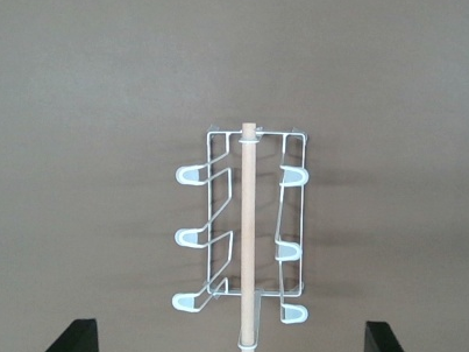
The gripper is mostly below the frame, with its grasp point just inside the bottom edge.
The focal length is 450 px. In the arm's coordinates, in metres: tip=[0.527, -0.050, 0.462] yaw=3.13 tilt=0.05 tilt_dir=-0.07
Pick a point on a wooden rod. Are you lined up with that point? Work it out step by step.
Wooden rod: pixel (249, 128)
Going straight down, the gripper lands at: (268, 193)
Offset right in the image: about -0.012 m
Offset up in the image: about 0.086 m
Image right, in the arm's axes = (cos(yaw), sin(yaw)) = (cos(3.13), sin(3.13)) = (-1.000, 0.012)
Image up, in the arm's axes = (-sin(yaw), cos(yaw)) = (-0.012, -1.000)
Move = offset right * image right + offset up * image up = -0.012 * (-1.000, 0.012) + 0.086 * (-0.012, -1.000) = (0.011, -0.086) m
Target = tip + move = (0.527, -0.050) + (0.011, -0.086) = (0.538, -0.136) m
Length of the move = sqrt(0.011^2 + (-0.086)^2) = 0.087 m
Lined up (within 0.02 m)? 0.087 >= 0.02, so no
